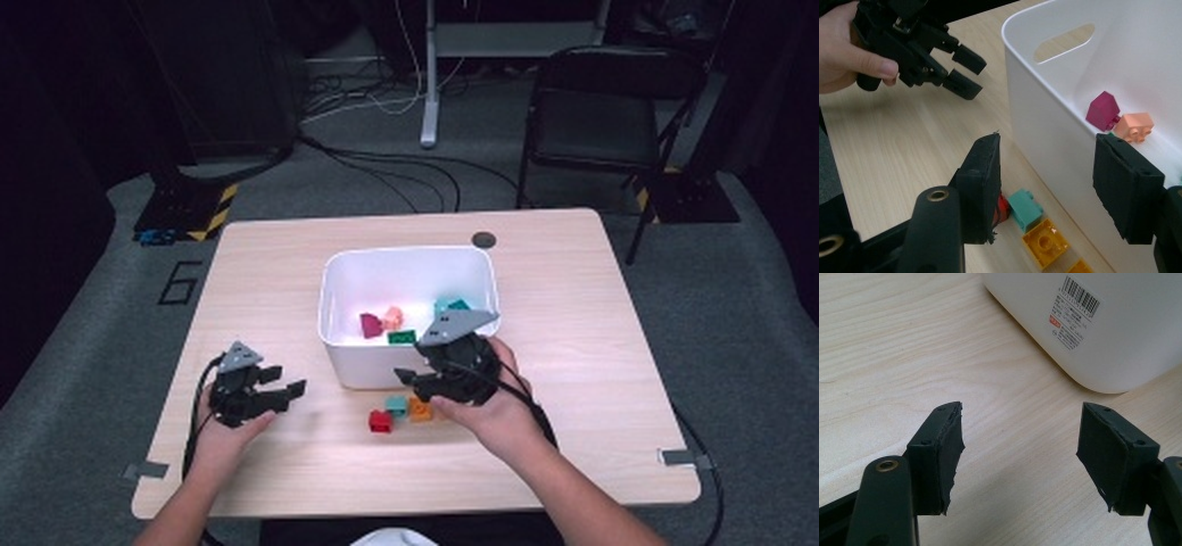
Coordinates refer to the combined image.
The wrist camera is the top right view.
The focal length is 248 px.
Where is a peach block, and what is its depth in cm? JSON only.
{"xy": [1133, 126], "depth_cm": 27.4}
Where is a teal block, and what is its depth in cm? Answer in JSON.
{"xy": [1028, 207], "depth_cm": 22.6}
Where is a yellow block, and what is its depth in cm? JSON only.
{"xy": [1045, 241], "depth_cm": 22.4}
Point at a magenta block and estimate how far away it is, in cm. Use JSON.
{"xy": [1103, 111], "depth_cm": 29.2}
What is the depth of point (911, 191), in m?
0.265
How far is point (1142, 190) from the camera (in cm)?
7.0
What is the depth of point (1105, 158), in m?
0.089
